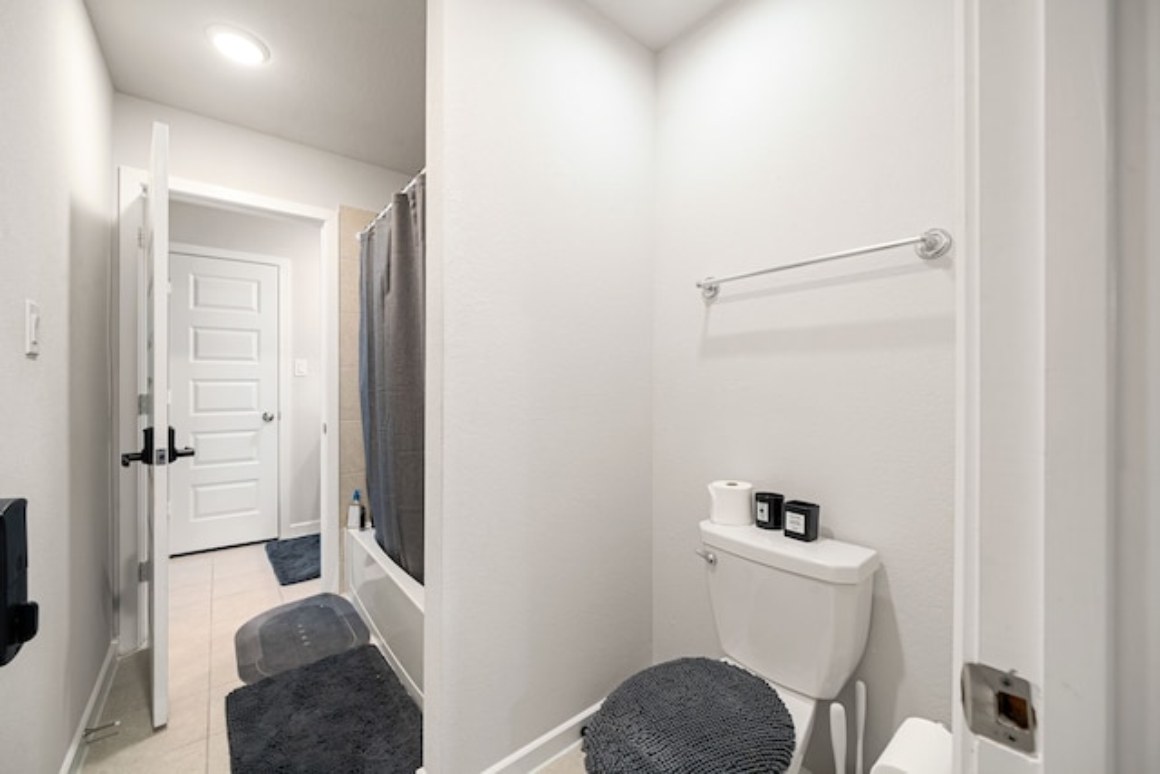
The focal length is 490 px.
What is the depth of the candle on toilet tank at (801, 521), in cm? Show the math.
Endpoints: (801, 500), (801, 541)
Actual size ≈ 10.4 cm
Size in the image = 541 − 500 = 41 px
Depth = focal length × actual size / size in the image = 490 × 10.4 / 41 = 124.3 cm
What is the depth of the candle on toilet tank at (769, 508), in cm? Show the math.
Endpoints: (768, 491), (768, 530)
Actual size ≈ 10.5 cm
Size in the image = 530 − 491 = 39 px
Depth = focal length × actual size / size in the image = 490 × 10.5 / 39 = 131.9 cm
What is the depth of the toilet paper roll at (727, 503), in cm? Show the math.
Endpoints: (730, 479), (730, 525)
Actual size ≈ 12.8 cm
Size in the image = 525 − 479 = 46 px
Depth = focal length × actual size / size in the image = 490 × 12.8 / 46 = 136.3 cm
